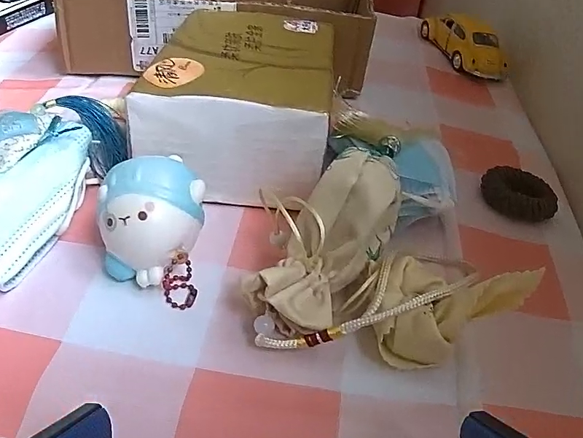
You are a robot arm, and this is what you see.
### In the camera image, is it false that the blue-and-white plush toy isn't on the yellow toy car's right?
No.

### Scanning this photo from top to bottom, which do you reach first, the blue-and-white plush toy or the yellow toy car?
The yellow toy car.

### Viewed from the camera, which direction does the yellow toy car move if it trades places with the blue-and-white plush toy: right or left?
Left.

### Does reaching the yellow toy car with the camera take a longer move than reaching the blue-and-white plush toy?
Yes.

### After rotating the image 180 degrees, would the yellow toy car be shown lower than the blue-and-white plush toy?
Yes.

